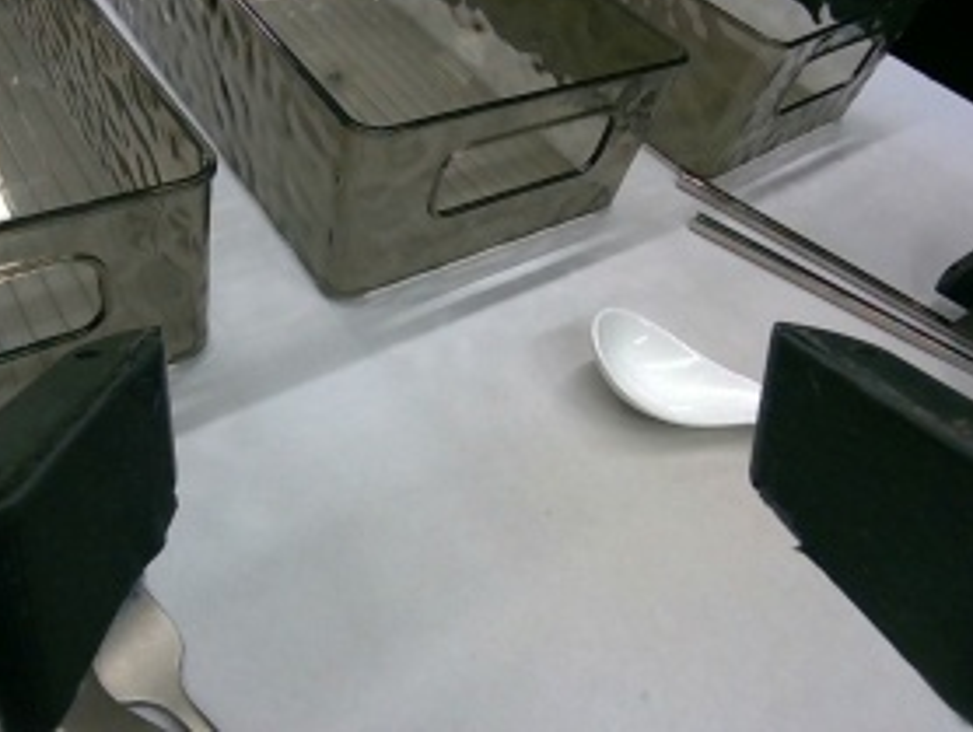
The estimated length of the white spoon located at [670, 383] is 5.9 centimeters.
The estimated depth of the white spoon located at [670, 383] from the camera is 26.5 centimeters.
